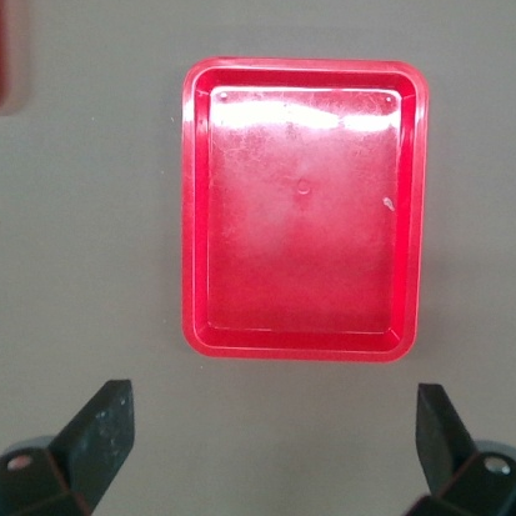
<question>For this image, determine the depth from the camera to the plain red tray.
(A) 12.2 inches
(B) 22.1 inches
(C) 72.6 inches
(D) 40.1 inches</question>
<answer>B</answer>
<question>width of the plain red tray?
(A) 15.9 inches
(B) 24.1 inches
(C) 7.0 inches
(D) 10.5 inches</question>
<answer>D</answer>
